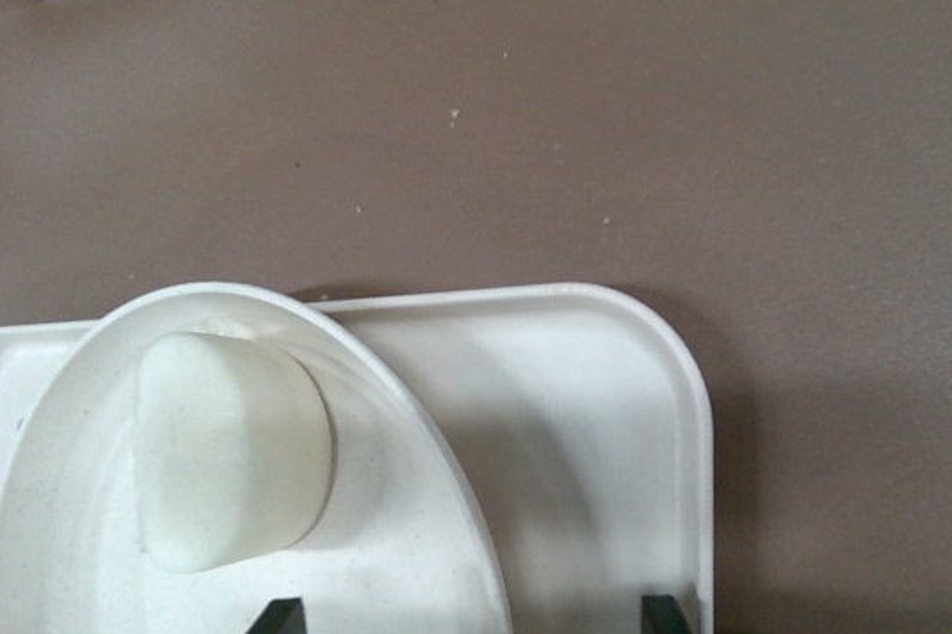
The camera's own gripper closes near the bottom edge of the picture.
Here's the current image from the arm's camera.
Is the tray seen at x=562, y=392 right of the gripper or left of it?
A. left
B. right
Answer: B
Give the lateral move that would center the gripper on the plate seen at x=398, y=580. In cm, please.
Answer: 2.0 cm left
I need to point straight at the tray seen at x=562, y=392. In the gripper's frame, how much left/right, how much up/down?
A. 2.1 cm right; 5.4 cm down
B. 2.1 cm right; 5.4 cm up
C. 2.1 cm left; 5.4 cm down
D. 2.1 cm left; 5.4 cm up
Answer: B
